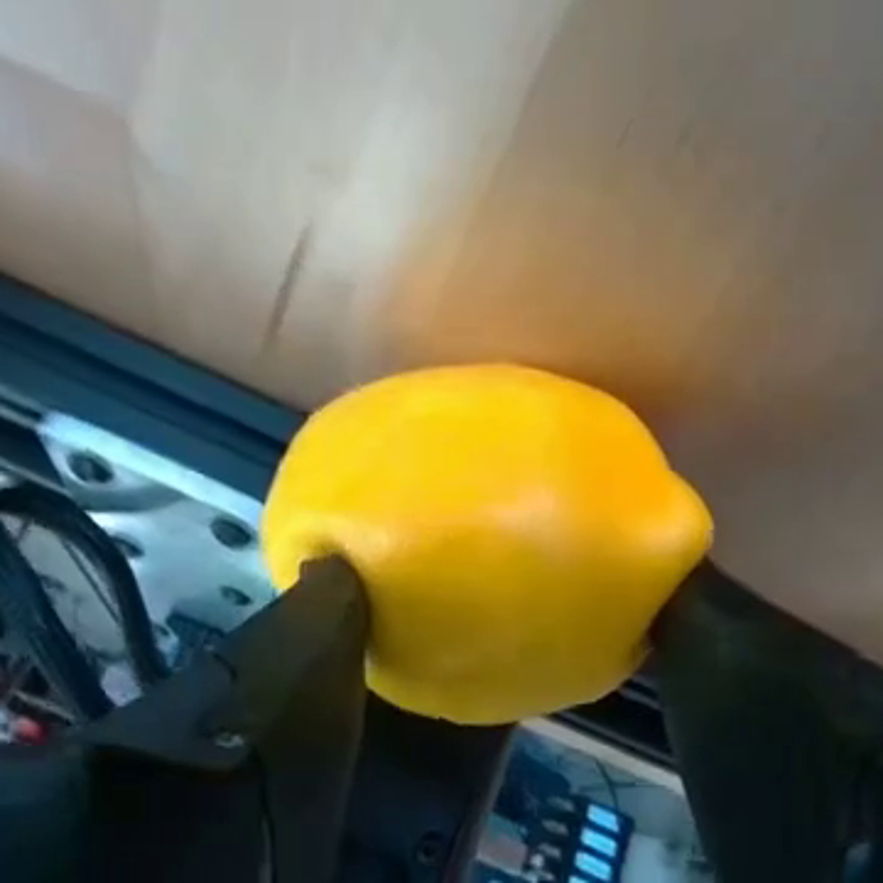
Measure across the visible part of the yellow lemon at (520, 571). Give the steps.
True size ≈ 5.3 cm
Edge pixels: (357, 391), (619, 680)
Apparent size = sqrt((619 - 357)^2 + (680 - 391)^2) = 390 px
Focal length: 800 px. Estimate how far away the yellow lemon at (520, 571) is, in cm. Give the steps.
Distance = focal length * true size / apparent size = 800 * 5.3 / 390 = 10.9 cm
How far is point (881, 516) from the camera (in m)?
0.12
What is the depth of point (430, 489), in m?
0.10
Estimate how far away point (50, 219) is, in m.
0.13
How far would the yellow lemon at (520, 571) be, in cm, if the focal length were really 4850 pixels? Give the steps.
Distance = focal length * true size / apparent size = 4850 * 5.3 / 390 = 65.9 cm
